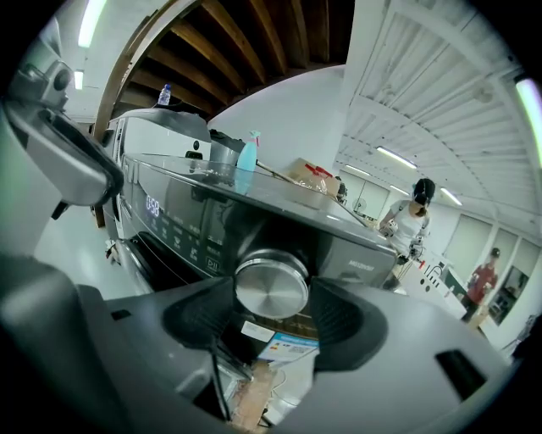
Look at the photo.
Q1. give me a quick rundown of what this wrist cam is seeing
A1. The gripper is right up at a round silver knob on the dark, glossy front of an appliance with a lit display. A spray bottle and a cardboard box are visible behind the top of the appliance. On the right, people are standing in a bright white room with strip lights on the ceiling.

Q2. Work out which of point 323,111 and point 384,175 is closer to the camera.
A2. Point 323,111 is nearer.

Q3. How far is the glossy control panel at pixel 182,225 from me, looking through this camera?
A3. Close to 4.8 in.

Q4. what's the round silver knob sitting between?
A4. the two dark gripper fingers

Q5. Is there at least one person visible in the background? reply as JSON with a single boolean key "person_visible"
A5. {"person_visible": true}

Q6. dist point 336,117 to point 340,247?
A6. Around 75.2 in, point to point.

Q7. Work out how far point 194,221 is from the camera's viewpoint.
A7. 4.6 in, roughly.

